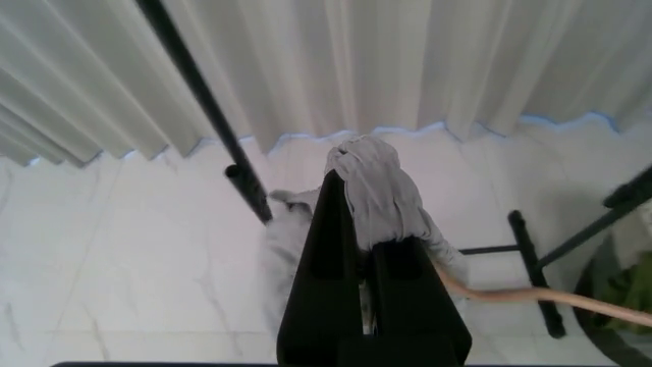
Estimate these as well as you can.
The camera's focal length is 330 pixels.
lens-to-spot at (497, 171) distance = 4.2 ft.
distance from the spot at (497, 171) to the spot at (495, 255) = 1.1 ft.
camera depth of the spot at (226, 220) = 4.4 ft.
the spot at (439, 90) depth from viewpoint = 4.1 ft.
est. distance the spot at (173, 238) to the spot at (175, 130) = 1.5 ft.
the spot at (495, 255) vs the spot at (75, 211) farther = The spot at (75, 211).
